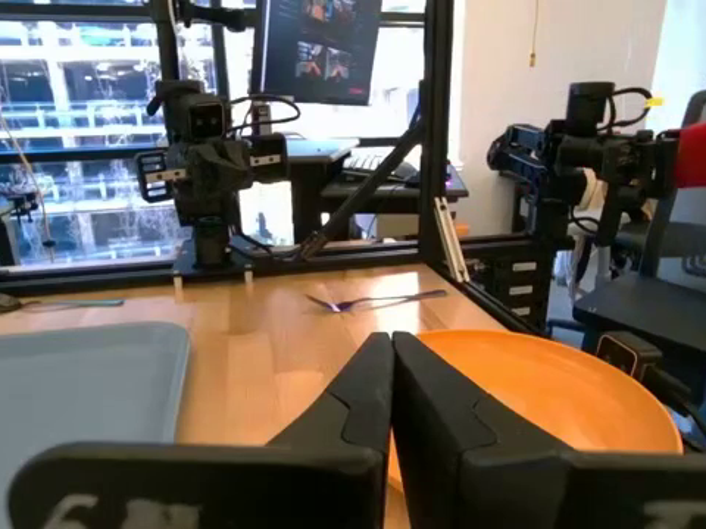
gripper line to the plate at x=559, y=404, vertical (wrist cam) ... 188 millimeters down.
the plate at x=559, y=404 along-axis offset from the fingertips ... 240 millimeters.
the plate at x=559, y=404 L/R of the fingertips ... Right.
